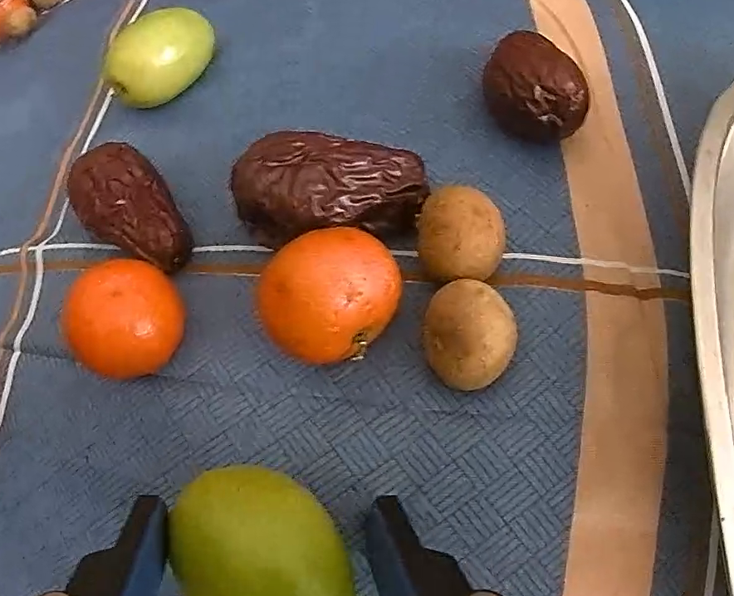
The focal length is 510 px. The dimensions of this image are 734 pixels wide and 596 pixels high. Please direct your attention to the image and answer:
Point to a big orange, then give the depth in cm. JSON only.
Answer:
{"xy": [330, 294], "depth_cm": 11.5}

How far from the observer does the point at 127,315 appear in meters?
0.126

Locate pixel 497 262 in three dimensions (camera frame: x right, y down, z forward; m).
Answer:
(0.035, -0.010, 0.133)

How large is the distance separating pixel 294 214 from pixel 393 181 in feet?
0.098

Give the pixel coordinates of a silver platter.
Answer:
[716,305]

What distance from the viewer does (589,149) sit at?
156 millimetres

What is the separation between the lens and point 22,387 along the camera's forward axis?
0.493 ft

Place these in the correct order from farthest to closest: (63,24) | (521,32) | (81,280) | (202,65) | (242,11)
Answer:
(63,24) → (242,11) → (202,65) → (521,32) → (81,280)

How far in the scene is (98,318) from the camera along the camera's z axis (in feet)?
0.412

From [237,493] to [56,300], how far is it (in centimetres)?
11.5

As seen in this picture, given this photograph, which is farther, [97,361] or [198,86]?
[198,86]

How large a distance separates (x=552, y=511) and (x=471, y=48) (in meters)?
0.159

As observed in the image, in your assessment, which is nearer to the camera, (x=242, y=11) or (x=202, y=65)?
(x=202, y=65)

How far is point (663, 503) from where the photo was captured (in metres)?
0.111

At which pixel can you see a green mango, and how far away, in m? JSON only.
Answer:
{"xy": [265, 559], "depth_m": 0.092}

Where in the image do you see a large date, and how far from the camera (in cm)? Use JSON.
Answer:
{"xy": [327, 186], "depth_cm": 13.4}

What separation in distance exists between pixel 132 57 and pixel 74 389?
0.132 metres

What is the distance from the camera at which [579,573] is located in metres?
0.107

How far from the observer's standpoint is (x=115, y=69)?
173mm

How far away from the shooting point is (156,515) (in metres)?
0.095

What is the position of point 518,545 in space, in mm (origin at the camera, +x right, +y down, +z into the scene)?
(40, 59, 113)
